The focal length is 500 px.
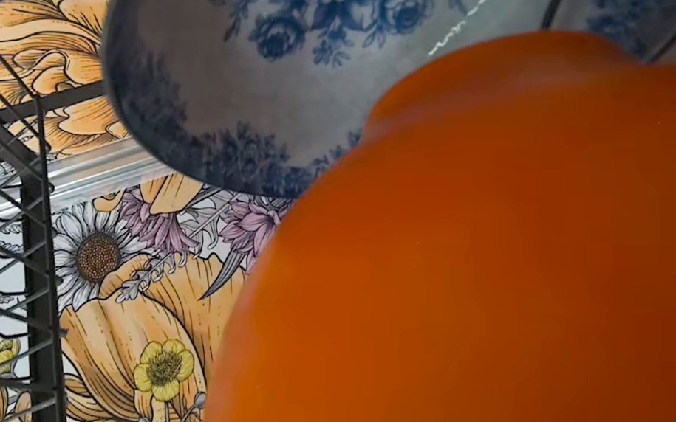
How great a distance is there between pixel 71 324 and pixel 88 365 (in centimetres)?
4.6

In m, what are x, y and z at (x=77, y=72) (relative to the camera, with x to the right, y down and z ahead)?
(-0.236, -0.117, 0.406)

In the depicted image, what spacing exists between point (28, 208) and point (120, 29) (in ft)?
0.796

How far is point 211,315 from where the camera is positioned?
21.55 inches

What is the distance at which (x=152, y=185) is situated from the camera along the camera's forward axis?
572mm

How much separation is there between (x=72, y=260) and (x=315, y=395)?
57.1cm

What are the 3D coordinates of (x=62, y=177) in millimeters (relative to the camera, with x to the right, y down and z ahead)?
(-327, -36, 538)

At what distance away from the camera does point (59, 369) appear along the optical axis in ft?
0.842

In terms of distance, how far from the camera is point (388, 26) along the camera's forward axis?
0.142 m

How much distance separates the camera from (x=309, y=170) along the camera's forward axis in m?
0.161

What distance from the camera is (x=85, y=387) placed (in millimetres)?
515

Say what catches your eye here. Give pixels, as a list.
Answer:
- plain orange bowl (623, 274)

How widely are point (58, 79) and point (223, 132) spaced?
357 millimetres

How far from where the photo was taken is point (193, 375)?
0.532m

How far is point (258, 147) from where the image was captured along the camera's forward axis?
148mm
